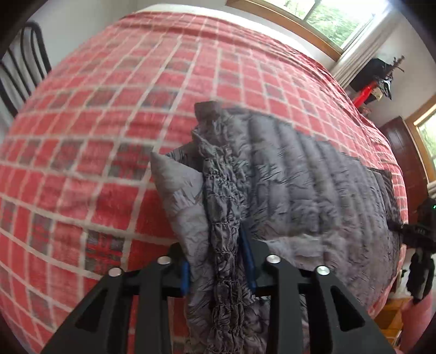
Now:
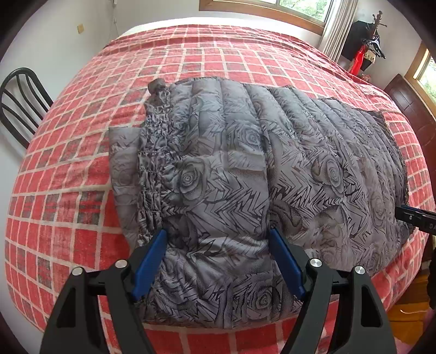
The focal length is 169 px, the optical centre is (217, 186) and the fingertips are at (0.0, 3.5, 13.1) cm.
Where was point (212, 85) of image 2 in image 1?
[272, 132]
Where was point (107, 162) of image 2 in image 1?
[127, 198]
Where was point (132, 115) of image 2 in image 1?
[160, 129]
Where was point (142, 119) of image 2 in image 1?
[174, 142]
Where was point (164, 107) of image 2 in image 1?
[225, 152]
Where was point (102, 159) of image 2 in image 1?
[118, 190]
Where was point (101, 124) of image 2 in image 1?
[112, 128]
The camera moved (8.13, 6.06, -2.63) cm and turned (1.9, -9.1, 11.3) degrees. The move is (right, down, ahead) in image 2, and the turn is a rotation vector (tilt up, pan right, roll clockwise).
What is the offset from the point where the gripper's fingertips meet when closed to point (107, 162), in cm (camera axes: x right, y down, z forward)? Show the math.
In image 1: (127, 198)
Lens distortion: too large to triangulate
Depth by eye ≈ 18.2 cm
Right of the camera ≈ -14.1 cm
Down from the camera ≈ -3.0 cm
From the fingertips = (right, down, depth) - fingertips = (-14.1, -3.0, 18.2) - (0.0, 3.5, 13.1) = (-14.1, -6.5, 5.1) cm
Between the fingers? no
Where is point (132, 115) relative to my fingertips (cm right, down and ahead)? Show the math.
In image 1: (160, 129)
Lens distortion: too large to triangulate
Depth by eye ≈ 22.0 cm
Right of the camera ≈ -13.0 cm
Down from the camera ≈ -10.9 cm
From the fingertips = (right, down, depth) - fingertips = (-13.0, -10.9, 22.0) - (0.0, 3.5, 13.1) = (-13.0, -14.4, 8.9) cm
Between the fingers? no
